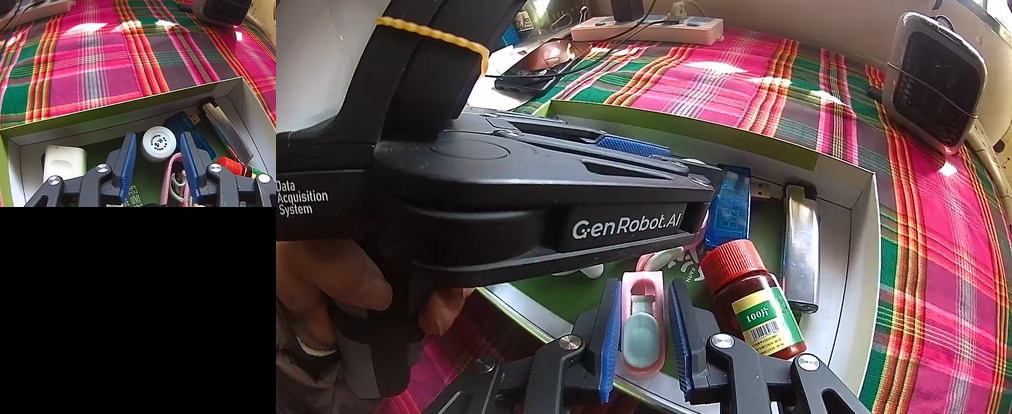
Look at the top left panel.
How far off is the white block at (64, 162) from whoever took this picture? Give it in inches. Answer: 3.9 inches, roughly.
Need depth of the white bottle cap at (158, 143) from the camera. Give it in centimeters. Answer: 12.3 centimeters.
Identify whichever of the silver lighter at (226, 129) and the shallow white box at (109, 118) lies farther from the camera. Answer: The silver lighter is the more distant one.
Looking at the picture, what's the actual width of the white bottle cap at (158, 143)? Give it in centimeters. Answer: Something like 3.0 centimeters.
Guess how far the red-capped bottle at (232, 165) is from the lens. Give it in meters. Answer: Roughly 0.112 meters.
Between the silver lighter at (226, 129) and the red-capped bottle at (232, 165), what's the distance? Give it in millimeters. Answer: Around 46 millimeters, point to point.
